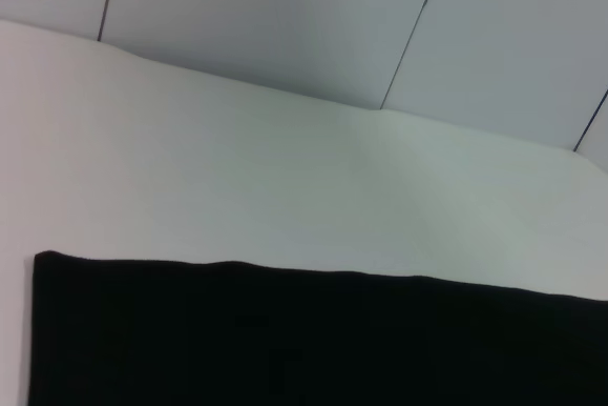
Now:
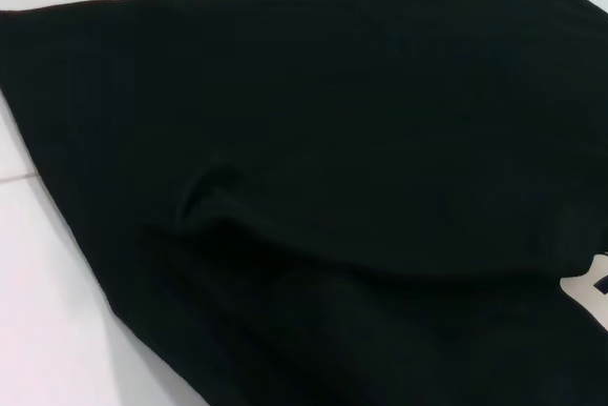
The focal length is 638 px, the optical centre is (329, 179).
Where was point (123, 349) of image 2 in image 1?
out of view
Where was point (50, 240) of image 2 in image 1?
out of view
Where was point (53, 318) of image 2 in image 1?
out of view
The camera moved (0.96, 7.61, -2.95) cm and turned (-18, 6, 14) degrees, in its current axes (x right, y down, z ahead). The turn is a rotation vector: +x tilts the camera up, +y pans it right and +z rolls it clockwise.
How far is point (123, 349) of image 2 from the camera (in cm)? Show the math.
Match in image 1: out of view, so can't triangulate
Depth ≈ 23.9 cm
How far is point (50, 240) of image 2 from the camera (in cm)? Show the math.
Match in image 1: out of view, so can't triangulate
Depth ≈ 27.2 cm
